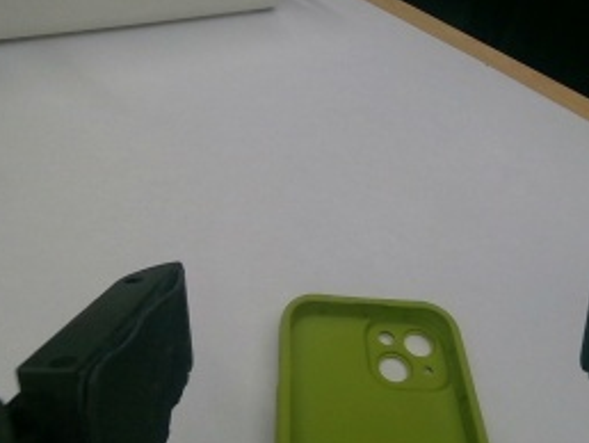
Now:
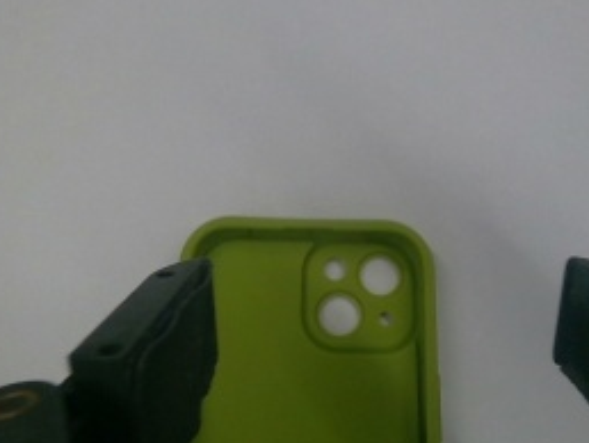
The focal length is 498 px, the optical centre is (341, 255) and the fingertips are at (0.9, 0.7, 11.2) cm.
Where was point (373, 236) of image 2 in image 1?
[413, 315]
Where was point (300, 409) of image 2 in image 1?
[375, 433]
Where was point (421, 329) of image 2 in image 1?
[458, 376]
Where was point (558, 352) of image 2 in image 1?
[586, 359]
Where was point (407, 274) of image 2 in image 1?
[439, 344]
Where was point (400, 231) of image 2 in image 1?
[434, 310]
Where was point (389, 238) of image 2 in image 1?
[425, 316]
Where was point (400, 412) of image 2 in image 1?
[452, 435]
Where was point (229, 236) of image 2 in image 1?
[308, 312]
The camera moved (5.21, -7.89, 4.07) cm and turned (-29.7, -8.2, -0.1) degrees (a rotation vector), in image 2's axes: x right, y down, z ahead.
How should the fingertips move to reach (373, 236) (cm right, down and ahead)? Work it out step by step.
Match in image 1: (413, 315)
Lens distortion: small
With the camera's turn undone = (413, 315) rotated by (29.7, 8.2, 0.1) degrees = (498, 43)
Shift in y = 43 - 236 = -193 px
Pixels from centre = 43 - 255 = -212 px
Depth = (focal length * move down - pixels from centre * move ahead) / shift = (498 * (-7.89) - (-212) * 4.07) / (-193) = (-3929.22 - (-862.84)) / (-193) = -3066.38 / (-193) = 15.9 cm
Right of the camera = (x - centre x) * depth / focal length = (373 - 341) * 15.9 / 498 = 1.0 cm
Down from the camera = (y - centre y) * depth / focal length = (236 - 255) * 15.9 / 498 = -0.6 cm
Offset = (right, down, depth) - fingertips = (1.0, -0.6, 15.9) - (0.9, 0.7, 11.2) = (0.1, -1.3, 4.7) cm
Between the fingers? no
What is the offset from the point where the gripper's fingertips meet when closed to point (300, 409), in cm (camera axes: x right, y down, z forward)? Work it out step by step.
Match in image 1: (375, 433)
Lens distortion: small
With the camera's turn undone = (375, 433) rotated by (29.7, 8.2, 0.1) degrees = (446, 167)
Shift in y = 167 - 409 = -242 px
Pixels from centre = 167 - 255 = -88 px
Depth = (focal length * move down - pixels from centre * move ahead) / shift = (498 * (-7.89) - (-88) * 4.07) / (-242) = (-3929.22 - (-358.16)) / (-242) = -3571.06 / (-242) = 14.8 cm
Right of the camera = (x - centre x) * depth / focal length = (300 - 341) * 14.8 / 498 = -1.2 cm
Down from the camera = (y - centre y) * depth / focal length = (409 - 255) * 14.8 / 498 = 4.6 cm
Offset = (right, down, depth) - fingertips = (-1.2, 4.6, 14.8) - (0.9, 0.7, 11.2) = (-2.1, 3.9, 3.6) cm
Between the fingers? no
